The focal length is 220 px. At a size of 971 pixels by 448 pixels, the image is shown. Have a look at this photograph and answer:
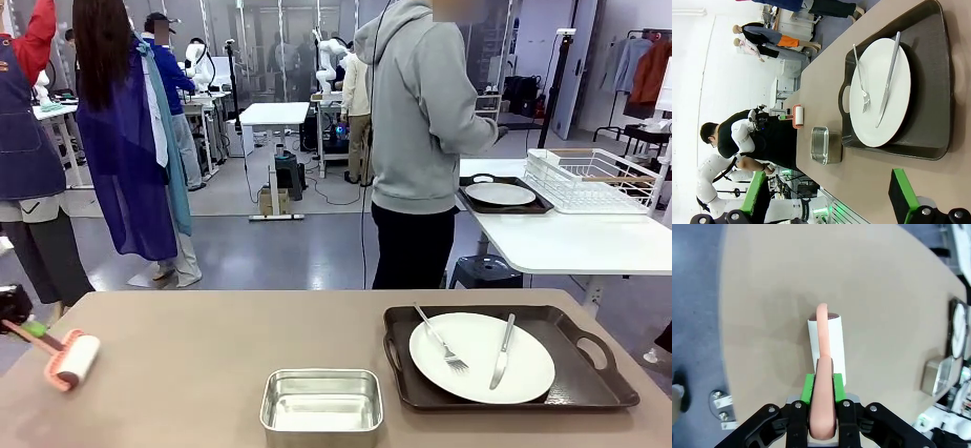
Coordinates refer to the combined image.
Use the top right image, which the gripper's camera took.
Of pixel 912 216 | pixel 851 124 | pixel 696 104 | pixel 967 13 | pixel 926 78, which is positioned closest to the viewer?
pixel 912 216

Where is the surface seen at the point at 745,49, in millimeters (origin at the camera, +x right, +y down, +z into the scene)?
(-1646, -1337, 4407)

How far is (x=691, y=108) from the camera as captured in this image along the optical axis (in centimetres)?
485.6

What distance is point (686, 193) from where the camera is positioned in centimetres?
453.7

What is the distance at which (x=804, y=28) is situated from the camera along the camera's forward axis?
14.916ft

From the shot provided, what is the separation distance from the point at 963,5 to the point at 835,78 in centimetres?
57.4

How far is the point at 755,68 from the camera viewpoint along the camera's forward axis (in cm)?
554.2

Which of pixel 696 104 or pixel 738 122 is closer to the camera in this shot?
pixel 738 122

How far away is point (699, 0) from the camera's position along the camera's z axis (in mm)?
4464

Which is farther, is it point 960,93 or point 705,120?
point 705,120

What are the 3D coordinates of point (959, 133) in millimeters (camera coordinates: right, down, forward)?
(217, 33, 298)

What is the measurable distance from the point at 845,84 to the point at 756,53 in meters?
4.281

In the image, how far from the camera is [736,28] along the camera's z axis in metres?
3.702

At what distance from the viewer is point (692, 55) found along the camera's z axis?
4898 mm

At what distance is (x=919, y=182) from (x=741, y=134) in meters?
1.052

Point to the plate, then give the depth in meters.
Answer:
[881,93], 0.500 meters

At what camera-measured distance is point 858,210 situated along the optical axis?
56.8cm

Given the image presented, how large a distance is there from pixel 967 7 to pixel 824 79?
709mm
